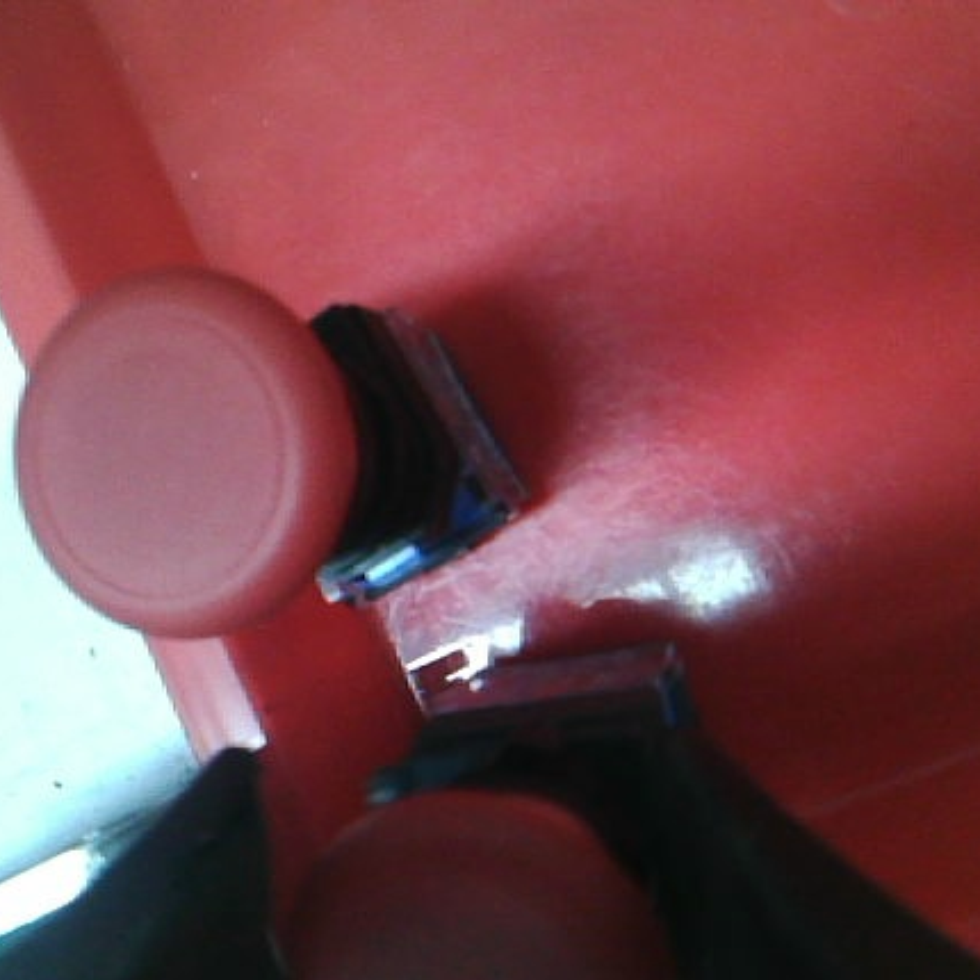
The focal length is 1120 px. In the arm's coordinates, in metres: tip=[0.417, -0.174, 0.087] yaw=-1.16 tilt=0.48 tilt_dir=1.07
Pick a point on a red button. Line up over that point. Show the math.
Red button: at (188, 443)
Going straight down, the gripper lands at: (480, 828)
Gap right in the picture ≈ -0.026 m
Gap up in the picture ≈ 0.041 m
Picture right, in the arm's axes = (cos(yaw), sin(yaw)) = (cos(-1.16), sin(-1.16)) = (0.399, -0.917)
Picture up, in the arm's axes = (-sin(yaw), cos(yaw)) = (0.917, 0.399)
Move = gap right × picture right + gap up × picture up = -0.026 × (0.399, -0.917) + 0.041 × (0.917, 0.399) = (0.027, 0.040) m
Target = tip + move = (0.417, -0.174) + (0.027, 0.040) = (0.444, -0.134) m
Distance to move = √(0.027² + 0.040²) = 0.048 m
Lined up to begin with (within 0.02 m)? 0.048 ≥ 0.02, so no
